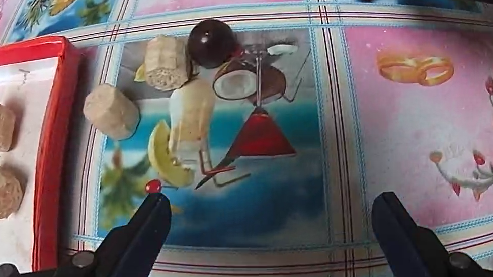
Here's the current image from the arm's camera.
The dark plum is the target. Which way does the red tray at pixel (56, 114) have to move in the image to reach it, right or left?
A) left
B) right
B) right

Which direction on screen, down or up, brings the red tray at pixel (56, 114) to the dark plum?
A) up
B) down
A) up

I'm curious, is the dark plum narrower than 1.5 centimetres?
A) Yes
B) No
B) No

